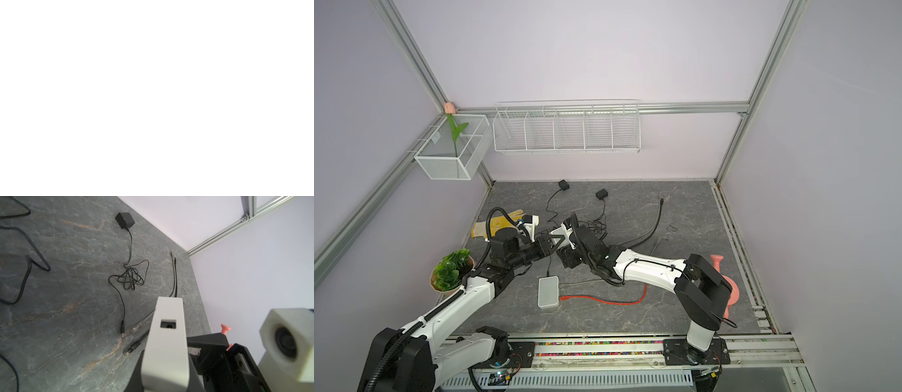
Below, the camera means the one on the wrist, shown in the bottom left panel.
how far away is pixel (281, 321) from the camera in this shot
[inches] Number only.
3.1
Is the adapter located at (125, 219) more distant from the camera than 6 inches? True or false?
True.
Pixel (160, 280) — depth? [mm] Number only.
432
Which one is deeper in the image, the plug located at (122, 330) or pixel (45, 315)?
plug located at (122, 330)
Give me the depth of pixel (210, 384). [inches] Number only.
5.5
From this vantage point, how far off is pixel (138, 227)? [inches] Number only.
16.9
